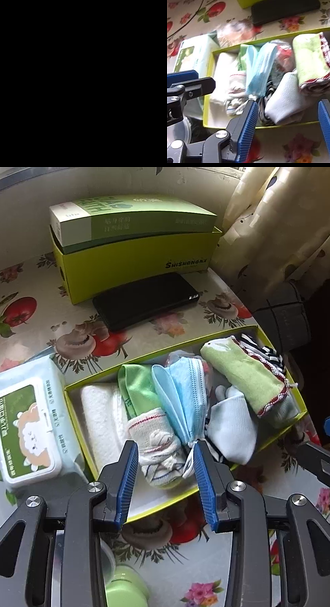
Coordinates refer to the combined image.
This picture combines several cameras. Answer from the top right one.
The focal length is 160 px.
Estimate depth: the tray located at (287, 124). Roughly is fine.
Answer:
Approximately 209 mm.
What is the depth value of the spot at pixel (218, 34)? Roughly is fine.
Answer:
Roughly 387 mm.
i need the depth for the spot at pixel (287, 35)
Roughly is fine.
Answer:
Its depth is about 263 mm.
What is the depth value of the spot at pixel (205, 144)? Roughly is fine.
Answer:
77 mm from the camera.
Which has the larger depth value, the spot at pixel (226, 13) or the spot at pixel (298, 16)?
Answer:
The spot at pixel (226, 13) lies farther out.
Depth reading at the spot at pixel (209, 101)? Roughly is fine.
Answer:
It's about 288 mm away.
